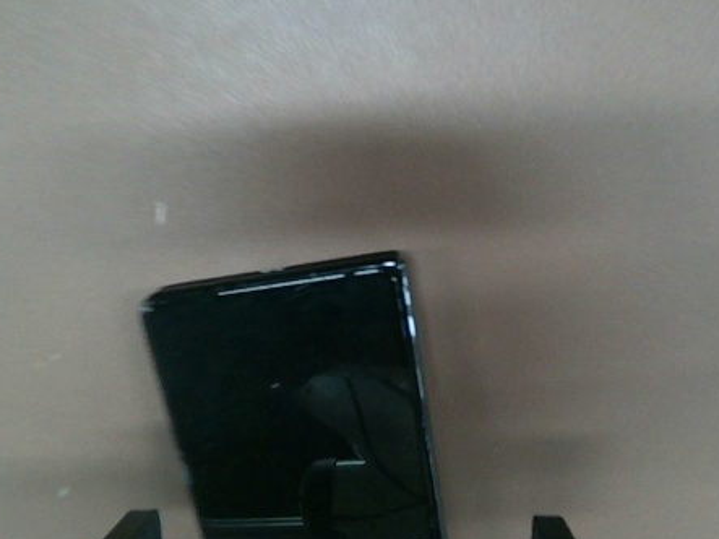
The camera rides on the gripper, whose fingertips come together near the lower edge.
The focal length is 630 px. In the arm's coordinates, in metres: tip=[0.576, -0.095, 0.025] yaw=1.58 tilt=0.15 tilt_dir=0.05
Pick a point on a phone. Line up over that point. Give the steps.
Phone: at (289, 367)
Where the gripper would land: (355, 490)
Offset right in the image ≈ -0.018 m
Offset up in the image ≈ 0.038 m
Image right, in the arm's axes = (cos(yaw), sin(yaw)) = (cos(1.58), sin(1.58)) = (-0.009, 1.000)
Image up, in the arm's axes = (-sin(yaw), cos(yaw)) = (-1.000, -0.009)
Move = offset right · image right + offset up · image up = -0.018 · (-0.009, 1.000) + 0.038 · (-1.000, -0.009) = (-0.038, -0.018) m
Target = tip + move = (0.576, -0.095) + (-0.038, -0.018) = (0.538, -0.113) m
Length of the move = √((-0.038)² + (-0.018)²) = 0.042 m
Lined up before the move (within 0.02 m)? 0.042 ≥ 0.02, so no
